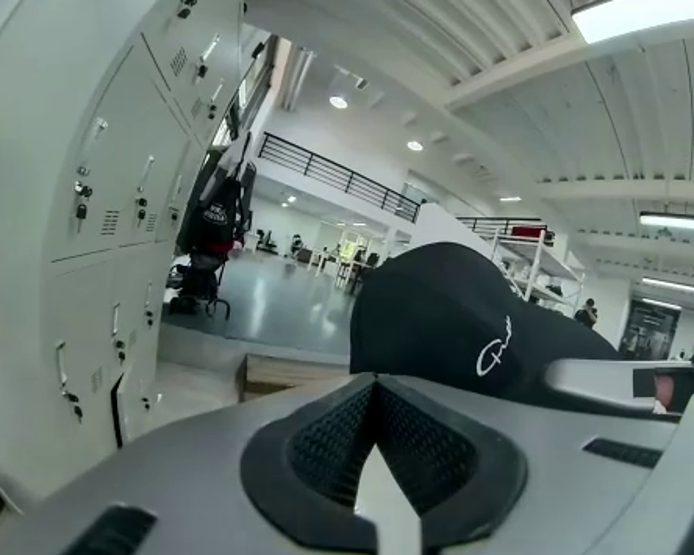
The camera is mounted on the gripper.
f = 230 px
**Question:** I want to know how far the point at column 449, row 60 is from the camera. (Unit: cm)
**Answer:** 135.0 cm

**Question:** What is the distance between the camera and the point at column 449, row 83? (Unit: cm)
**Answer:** 162.0 cm

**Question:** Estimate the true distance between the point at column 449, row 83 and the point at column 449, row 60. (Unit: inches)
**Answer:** 11.4 in

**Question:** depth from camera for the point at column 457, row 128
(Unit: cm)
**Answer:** 187.9 cm

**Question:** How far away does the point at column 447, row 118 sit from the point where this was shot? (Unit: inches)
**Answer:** 70.4 in

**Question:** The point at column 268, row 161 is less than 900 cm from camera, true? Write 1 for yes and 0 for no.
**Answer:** 1

